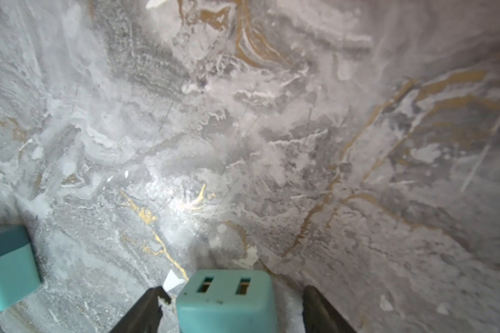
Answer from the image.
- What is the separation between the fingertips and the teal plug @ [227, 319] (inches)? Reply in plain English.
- The teal plug @ [227, 319] is located 0.6 in from the end effector's fingertips.
